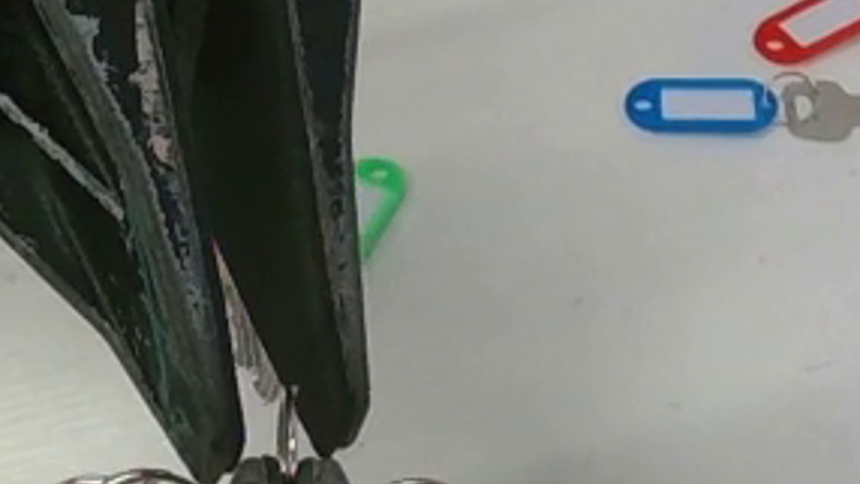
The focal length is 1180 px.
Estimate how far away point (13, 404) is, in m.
0.354
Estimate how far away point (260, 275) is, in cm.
16.3
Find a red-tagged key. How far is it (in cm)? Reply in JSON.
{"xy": [828, 16], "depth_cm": 39.7}
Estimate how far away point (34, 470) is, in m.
0.342
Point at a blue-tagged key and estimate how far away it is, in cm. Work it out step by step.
Position in the image: (702, 106)
Edge pixels: (626, 106), (777, 106)
Span in pixels = 777 − 626 = 151 px
Real span ≈ 4.8 cm
Distance from the camera = focal length × real span / span in pixels = 1180 × 4.8 / 151 = 37.5 cm
